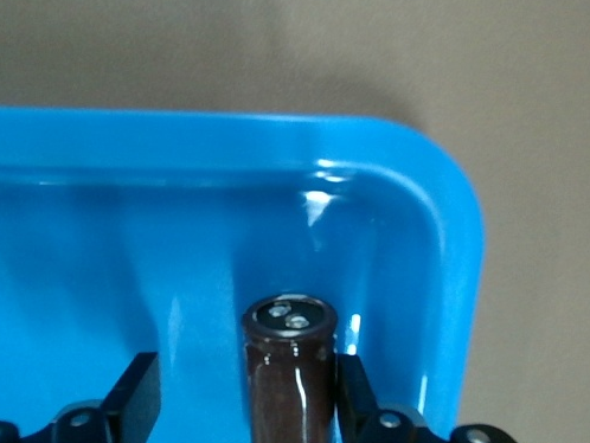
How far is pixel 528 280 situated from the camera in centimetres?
16.5

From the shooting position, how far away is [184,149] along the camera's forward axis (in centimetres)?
11.1

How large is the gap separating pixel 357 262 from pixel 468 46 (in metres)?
0.075

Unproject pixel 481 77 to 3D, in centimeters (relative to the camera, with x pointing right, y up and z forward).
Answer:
(5.8, 4.5, 14.4)

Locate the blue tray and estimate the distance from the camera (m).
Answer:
(71,226), 0.144 m

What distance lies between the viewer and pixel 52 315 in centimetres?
15.2

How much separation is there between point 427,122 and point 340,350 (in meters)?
0.083

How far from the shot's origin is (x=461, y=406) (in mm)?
178

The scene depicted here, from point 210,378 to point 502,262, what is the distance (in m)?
0.111

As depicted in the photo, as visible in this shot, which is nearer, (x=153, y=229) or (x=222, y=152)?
(x=222, y=152)

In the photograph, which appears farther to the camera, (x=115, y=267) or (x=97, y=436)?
(x=115, y=267)

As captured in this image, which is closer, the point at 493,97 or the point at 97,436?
the point at 97,436

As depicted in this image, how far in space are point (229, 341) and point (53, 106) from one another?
0.095 m

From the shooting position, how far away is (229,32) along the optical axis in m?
0.134

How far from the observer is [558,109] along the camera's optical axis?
0.488ft

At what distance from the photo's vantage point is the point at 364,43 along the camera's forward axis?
5.45 inches

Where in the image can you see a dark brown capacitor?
[288, 399]

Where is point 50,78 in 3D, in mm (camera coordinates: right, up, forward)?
(-73, 43, 134)

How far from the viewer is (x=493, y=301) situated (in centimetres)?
16.6
